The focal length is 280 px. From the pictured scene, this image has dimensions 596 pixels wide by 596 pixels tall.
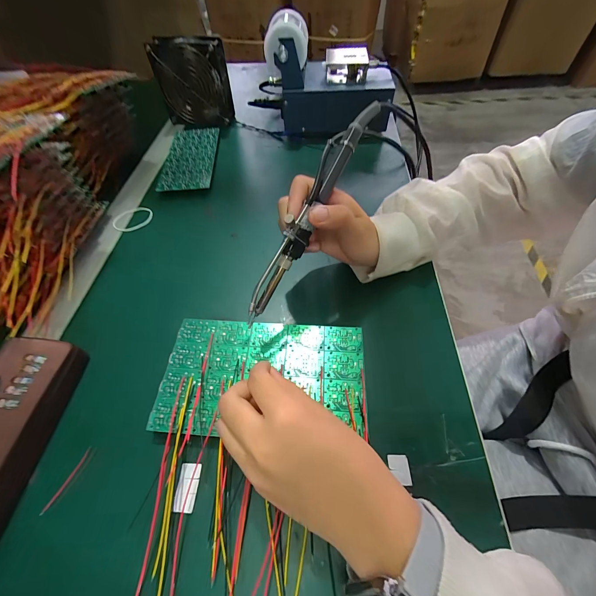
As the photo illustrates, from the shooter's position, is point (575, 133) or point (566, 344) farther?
point (566, 344)

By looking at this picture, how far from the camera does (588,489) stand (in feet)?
0.818

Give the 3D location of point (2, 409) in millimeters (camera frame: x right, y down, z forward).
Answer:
(-228, 86, 208)

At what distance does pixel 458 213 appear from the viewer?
0.294 m

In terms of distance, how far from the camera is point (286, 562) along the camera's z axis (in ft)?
0.601

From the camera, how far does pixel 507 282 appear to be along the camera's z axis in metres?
1.156

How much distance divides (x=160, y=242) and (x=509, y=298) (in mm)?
1298

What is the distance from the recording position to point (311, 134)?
1.542 ft

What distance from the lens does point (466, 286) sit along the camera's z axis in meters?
1.136

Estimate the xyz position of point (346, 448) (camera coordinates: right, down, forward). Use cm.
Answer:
(2.9, 9.3, 17.0)

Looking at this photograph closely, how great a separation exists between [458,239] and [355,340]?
6.61 inches

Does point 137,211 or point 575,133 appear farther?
point 137,211

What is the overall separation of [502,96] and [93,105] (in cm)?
223.5

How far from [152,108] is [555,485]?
0.805 m

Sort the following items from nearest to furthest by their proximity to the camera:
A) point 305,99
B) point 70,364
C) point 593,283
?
1. point 593,283
2. point 70,364
3. point 305,99

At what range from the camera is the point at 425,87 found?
5.560ft

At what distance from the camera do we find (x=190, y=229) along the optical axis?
0.390m

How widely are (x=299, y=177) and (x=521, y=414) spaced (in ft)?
1.069

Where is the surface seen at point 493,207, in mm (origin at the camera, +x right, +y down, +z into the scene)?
(213, -98, 309)

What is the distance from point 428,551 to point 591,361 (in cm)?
23.7

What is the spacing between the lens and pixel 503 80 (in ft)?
5.885

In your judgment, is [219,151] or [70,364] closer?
[70,364]

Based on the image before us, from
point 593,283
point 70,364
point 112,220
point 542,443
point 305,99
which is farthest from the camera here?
point 305,99
